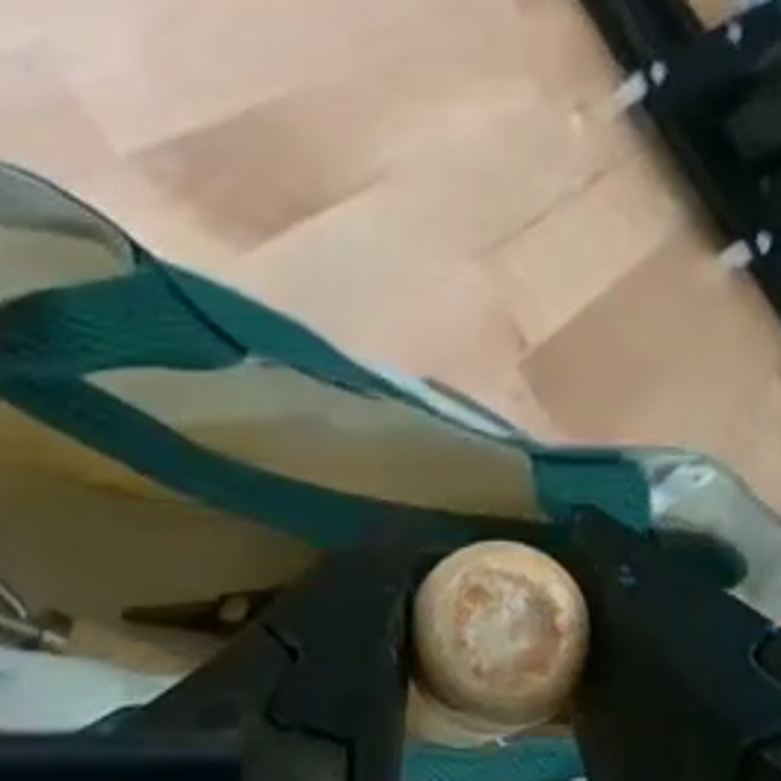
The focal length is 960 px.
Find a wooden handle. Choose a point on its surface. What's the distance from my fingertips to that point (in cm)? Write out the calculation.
Where the fingertips would meet: pixel (479, 547), depth: about 11.0 cm
Wooden handle: pixel (504, 622), depth: about 8.7 cm
Forward = object depth - fingertip depth = 8.7 - 11.0 = -2.3 cm
Right of the fingertips: about 0.0 cm
Down from the fingertips: about 0.3 cm
Distance = sqrt(forward^2 + right^2 + down^2) = sqrt((-2.3)^2 + 0.0^2 + 0.3^2) = 2.3 cm
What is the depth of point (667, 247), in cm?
51.1
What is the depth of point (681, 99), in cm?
52.9
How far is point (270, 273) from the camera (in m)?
0.354
